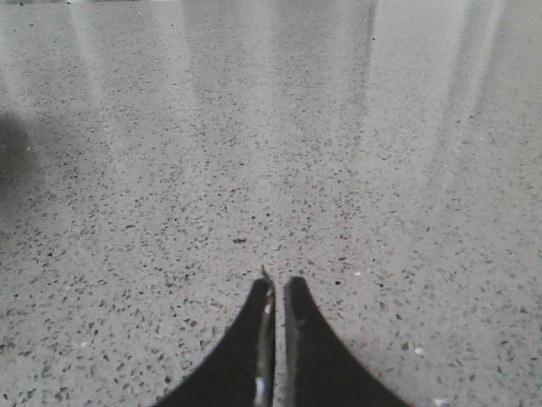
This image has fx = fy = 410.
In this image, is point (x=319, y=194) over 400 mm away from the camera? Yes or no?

No.

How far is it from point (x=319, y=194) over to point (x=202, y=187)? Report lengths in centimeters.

6.5 cm.

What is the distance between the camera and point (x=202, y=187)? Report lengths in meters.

0.230 m.

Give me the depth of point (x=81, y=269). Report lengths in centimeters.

18.2 cm.

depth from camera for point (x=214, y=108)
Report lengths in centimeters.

31.2 cm.

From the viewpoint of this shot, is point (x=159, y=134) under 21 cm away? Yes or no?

No.

